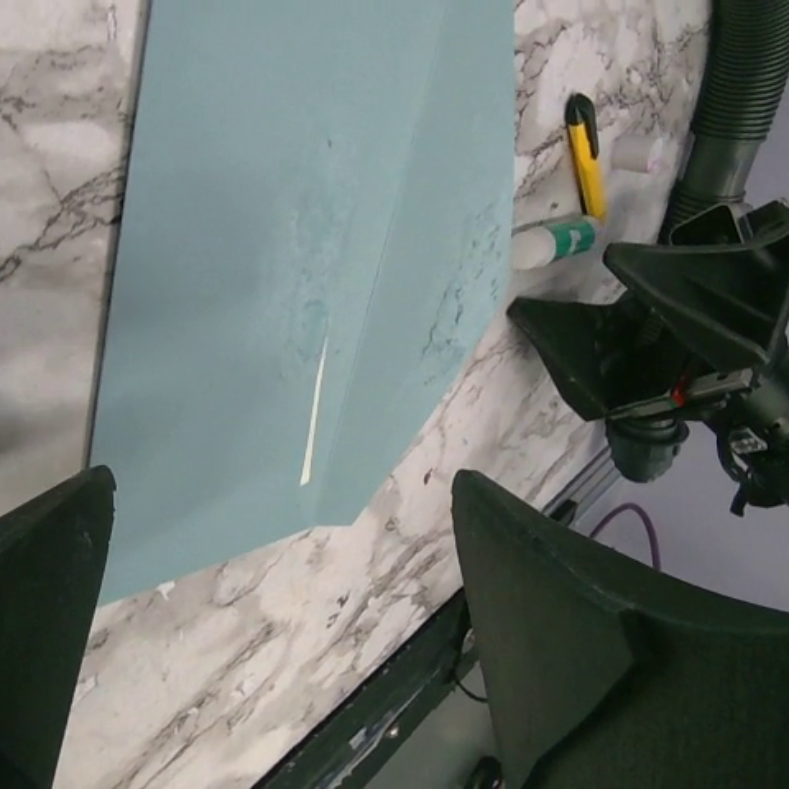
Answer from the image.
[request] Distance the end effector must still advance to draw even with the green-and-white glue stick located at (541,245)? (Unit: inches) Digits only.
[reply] 7.3
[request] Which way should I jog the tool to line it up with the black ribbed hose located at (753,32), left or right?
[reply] right
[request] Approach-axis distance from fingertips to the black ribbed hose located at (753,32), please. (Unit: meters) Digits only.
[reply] 0.344
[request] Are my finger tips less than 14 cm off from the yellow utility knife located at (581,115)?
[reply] nope
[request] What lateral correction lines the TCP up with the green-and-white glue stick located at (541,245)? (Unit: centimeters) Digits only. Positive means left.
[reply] -12.3
